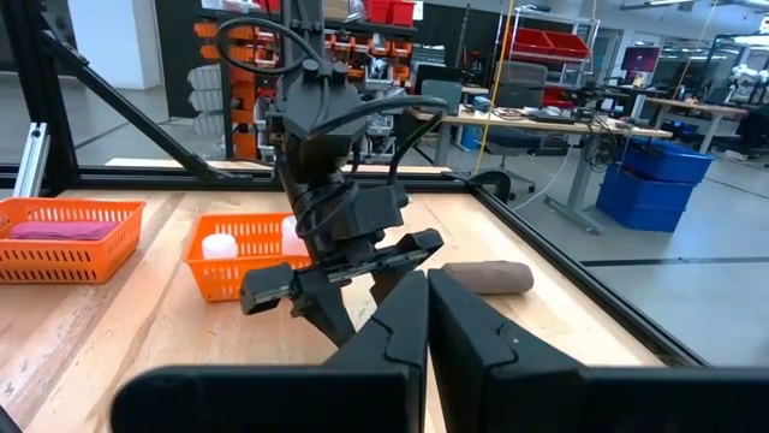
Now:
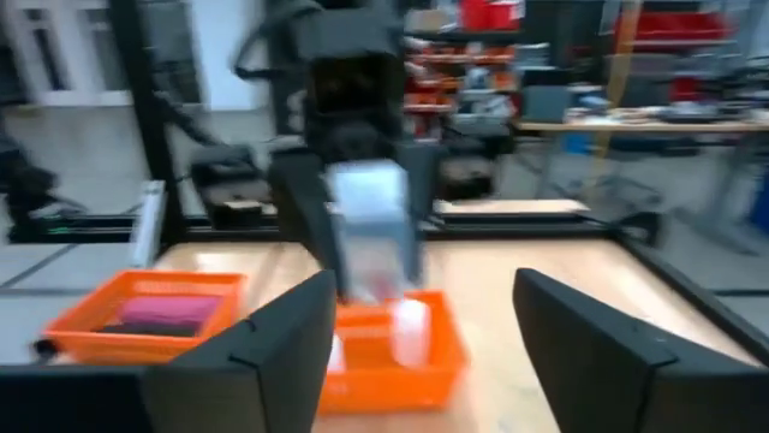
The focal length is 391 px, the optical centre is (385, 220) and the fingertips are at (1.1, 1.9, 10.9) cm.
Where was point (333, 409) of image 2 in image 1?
[224, 293]
